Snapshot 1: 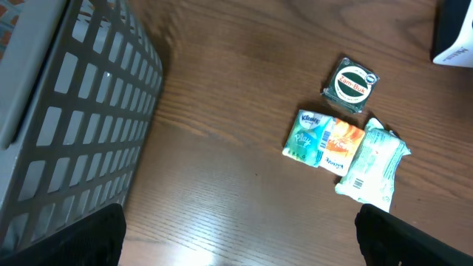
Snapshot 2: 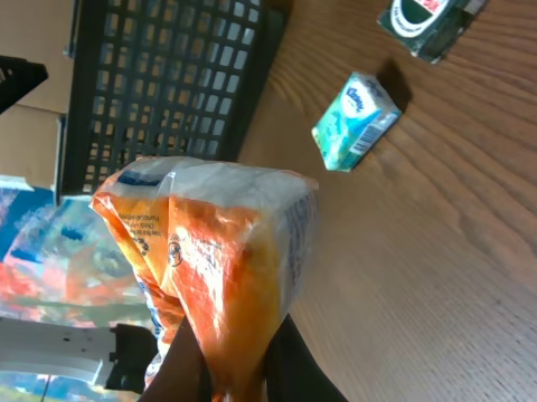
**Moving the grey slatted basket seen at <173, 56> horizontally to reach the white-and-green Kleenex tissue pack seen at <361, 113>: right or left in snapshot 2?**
right

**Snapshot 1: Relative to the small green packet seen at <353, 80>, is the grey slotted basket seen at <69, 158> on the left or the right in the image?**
left

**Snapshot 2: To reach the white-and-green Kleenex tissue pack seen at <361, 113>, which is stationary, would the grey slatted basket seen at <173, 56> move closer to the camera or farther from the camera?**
closer

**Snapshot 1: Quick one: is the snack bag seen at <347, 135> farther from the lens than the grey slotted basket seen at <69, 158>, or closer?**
farther

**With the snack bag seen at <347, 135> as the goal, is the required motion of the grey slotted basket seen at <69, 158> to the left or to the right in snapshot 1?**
right

